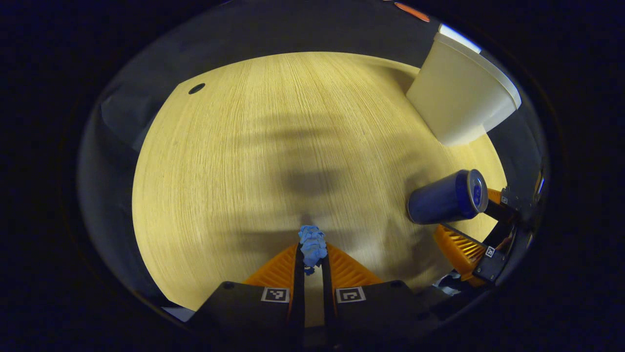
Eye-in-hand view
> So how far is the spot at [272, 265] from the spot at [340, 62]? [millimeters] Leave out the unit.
472
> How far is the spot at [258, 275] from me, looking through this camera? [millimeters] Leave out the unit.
83
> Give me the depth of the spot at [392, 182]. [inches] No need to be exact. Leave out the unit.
8
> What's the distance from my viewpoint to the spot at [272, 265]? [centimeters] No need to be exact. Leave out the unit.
10
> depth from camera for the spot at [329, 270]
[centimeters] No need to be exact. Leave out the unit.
9
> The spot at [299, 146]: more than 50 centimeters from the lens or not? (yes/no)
No
